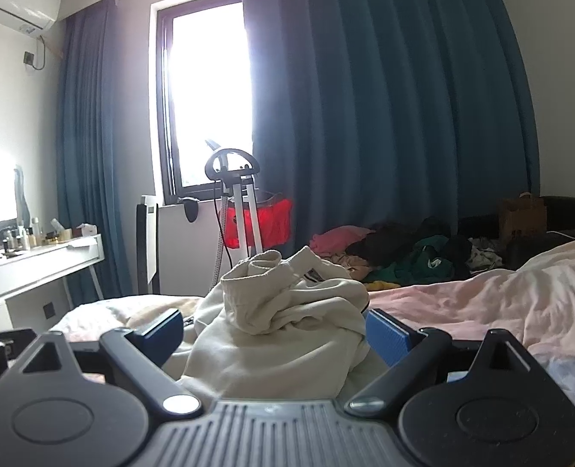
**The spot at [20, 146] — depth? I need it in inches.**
About 58.8 in from the camera.

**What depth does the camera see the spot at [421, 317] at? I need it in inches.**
Around 21.3 in.

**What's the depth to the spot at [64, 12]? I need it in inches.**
Depth: 58.7 in.

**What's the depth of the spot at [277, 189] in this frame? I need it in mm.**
Depth: 1620 mm.

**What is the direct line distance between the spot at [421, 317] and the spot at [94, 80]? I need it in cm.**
Roughly 232.9 cm in a straight line.

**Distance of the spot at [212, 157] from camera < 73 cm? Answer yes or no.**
no

